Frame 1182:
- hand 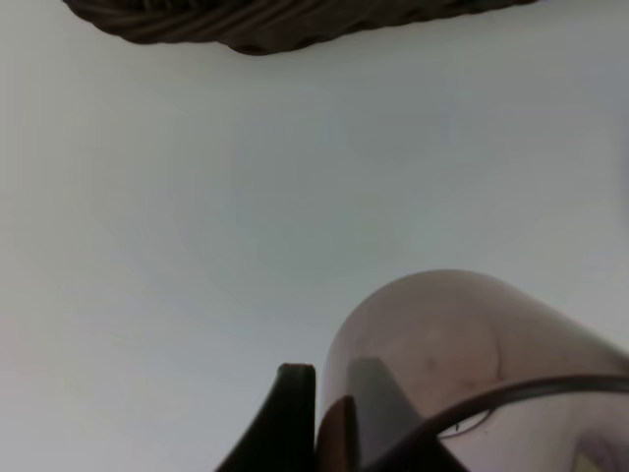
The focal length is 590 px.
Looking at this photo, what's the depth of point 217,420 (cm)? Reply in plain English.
27.5 cm, roughly.
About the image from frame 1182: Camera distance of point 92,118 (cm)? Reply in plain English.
Somewhere near 27.1 cm.
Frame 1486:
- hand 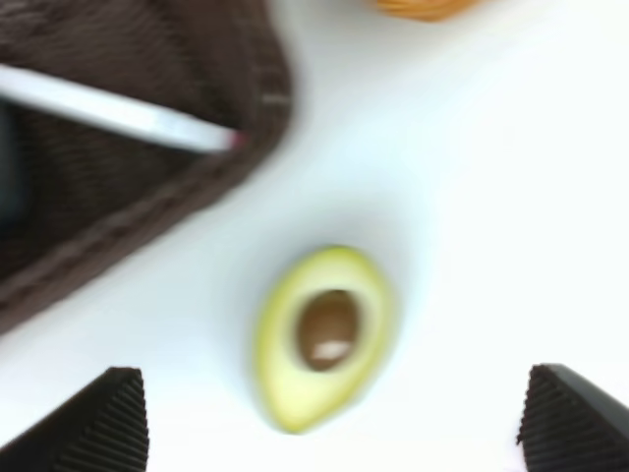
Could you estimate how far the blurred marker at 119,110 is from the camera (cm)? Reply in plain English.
Estimated at 29.3 cm.
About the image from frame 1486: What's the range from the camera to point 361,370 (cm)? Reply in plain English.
I'd say 27.5 cm.
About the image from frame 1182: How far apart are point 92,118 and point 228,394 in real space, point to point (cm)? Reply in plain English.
approx 14.0 cm
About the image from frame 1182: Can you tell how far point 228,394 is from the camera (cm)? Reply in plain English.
Maybe 27.5 cm.
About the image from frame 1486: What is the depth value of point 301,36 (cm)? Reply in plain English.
Close to 31.6 cm.
